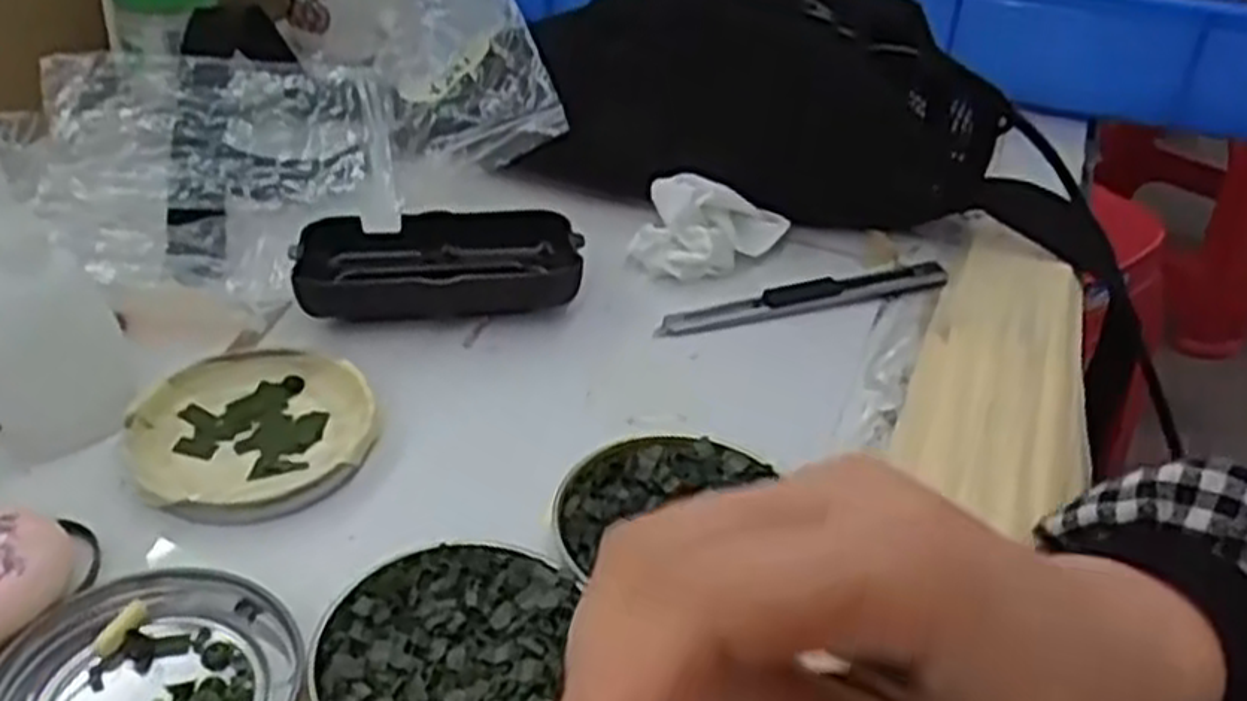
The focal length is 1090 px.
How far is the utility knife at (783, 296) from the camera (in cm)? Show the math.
Edges: (661, 324), (946, 271)
True size parallel to the image plane ~ 12.0 cm
Size in pixels = sqrt((946 - 661)**2 + (324 - 271)**2) = 290 px
Distance from the camera = focal length * true size / size in pixels = 1090 * 12.0 / 290 = 45.1 cm
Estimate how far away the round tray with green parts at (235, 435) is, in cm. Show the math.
Edges: (123, 456), (377, 414)
True size parallel to the image plane ~ 8.8 cm
Size in pixels = sqrt((377 - 123)**2 + (456 - 414)**2) = 257 px
Distance from the camera = focal length * true size / size in pixels = 1090 * 8.8 / 257 = 37.3 cm
